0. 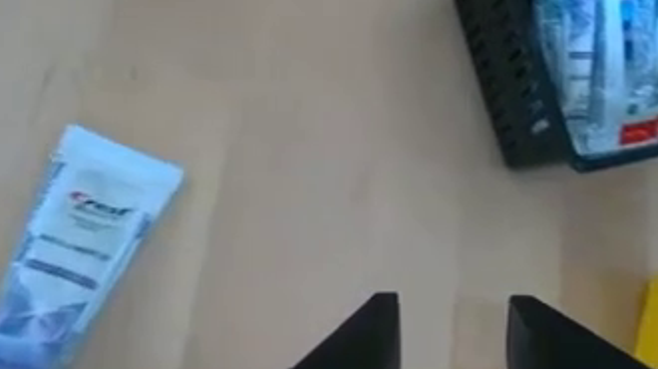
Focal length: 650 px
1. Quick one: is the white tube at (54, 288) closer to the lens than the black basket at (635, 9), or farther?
closer
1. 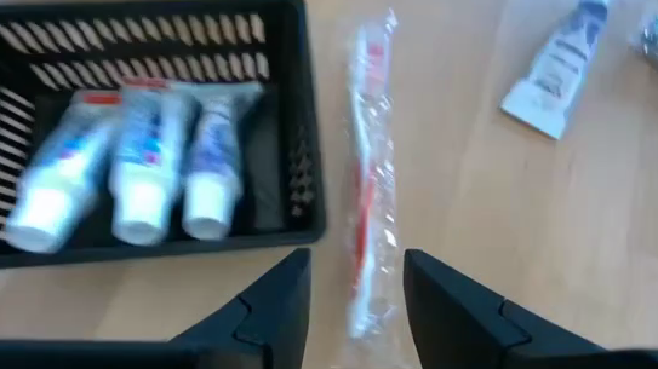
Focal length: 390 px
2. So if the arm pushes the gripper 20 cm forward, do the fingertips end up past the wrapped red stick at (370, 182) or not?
yes
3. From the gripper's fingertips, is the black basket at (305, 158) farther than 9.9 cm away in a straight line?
no
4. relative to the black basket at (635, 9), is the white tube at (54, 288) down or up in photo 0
down
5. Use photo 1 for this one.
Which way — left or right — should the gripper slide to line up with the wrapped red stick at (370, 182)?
right
